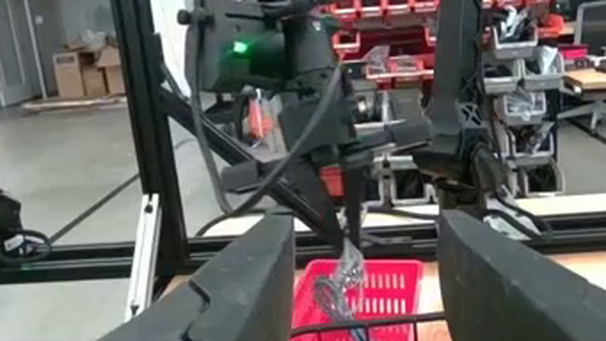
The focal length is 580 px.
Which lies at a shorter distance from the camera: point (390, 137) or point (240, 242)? Point (240, 242).
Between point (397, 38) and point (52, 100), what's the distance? Roughly 159.5 inches.
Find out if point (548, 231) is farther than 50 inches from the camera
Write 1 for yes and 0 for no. 0
